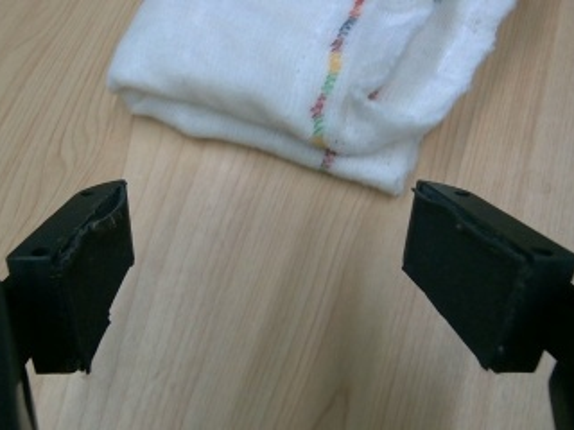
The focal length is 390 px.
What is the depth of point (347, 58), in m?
0.150
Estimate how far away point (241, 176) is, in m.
0.169
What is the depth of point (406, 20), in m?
0.151
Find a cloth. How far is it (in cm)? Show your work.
Pixel: (320, 81)
Opposite edges: (122, 96), (456, 96)
Span in the image = 456 - 122 = 334 px
True span: about 13.9 cm
Depth = focal length * true span / span in the image = 390 * 13.9 / 334 = 16.2 cm
